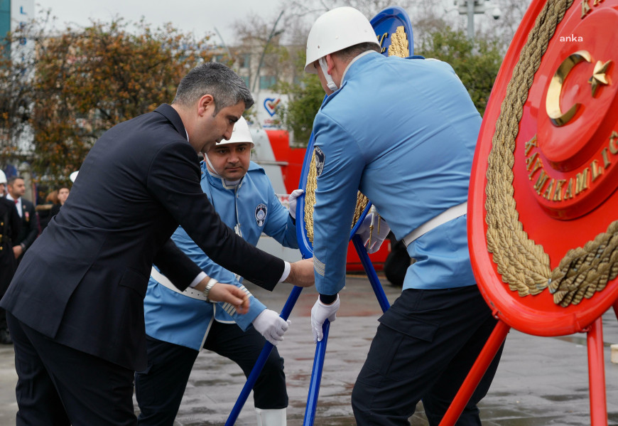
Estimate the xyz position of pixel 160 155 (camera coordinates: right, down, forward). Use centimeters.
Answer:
(-48, -19, 253)

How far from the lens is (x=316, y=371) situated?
3.42 metres

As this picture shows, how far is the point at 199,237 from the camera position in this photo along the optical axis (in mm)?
2658

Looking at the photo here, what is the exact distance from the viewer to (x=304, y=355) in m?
7.21

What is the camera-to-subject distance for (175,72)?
15.1 meters

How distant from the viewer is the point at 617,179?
1.63m

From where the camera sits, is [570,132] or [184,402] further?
[184,402]

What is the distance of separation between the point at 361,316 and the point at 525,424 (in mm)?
5465

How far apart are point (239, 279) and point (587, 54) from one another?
240 centimetres

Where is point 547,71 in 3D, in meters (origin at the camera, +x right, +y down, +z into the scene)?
(0.62, -0.37, 2.04)

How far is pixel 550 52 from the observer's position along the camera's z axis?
6.75ft

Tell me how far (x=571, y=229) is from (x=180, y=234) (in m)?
2.26

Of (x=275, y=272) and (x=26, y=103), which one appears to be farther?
(x=26, y=103)

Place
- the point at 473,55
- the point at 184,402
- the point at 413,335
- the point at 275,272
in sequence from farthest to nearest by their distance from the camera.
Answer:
the point at 473,55
the point at 184,402
the point at 275,272
the point at 413,335

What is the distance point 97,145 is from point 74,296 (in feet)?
1.74

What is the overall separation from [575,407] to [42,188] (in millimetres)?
17148

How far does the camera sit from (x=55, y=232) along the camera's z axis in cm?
262

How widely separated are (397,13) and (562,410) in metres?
2.95

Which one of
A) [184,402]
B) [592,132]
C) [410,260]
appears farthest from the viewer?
[410,260]

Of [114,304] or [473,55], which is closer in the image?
[114,304]

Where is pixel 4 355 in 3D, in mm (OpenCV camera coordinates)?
(-2965, 1384, 7633)

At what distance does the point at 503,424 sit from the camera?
4.66m

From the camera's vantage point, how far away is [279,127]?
18.8 metres
